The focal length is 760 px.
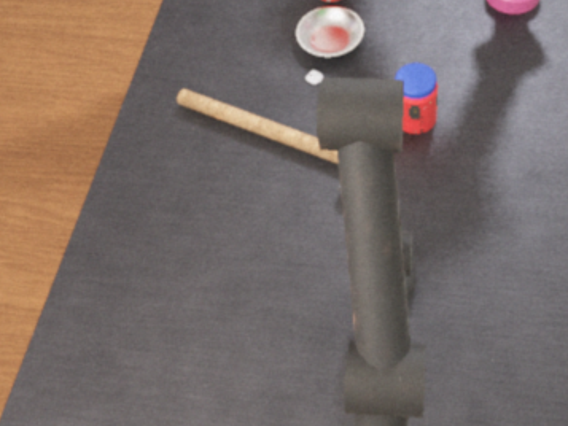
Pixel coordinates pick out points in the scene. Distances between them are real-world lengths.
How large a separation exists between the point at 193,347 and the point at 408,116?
0.44m

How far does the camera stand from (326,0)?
1295 millimetres

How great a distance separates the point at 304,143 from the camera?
3.722 feet

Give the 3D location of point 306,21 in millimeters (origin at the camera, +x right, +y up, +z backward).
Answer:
(36, 321, -1260)

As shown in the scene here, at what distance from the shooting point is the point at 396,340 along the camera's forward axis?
56.6 cm

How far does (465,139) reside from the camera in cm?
112.4

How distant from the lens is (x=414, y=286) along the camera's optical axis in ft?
3.29

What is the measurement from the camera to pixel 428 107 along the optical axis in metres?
1.08

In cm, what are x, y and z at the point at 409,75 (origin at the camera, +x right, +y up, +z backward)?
(18.0, 19.7, -107.2)

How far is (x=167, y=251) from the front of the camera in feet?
3.63

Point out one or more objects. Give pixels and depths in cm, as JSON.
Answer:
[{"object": "jar", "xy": [419, 97], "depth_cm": 106.2}, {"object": "bowl", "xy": [330, 30], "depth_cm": 126.2}]

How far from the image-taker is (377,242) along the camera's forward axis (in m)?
0.55
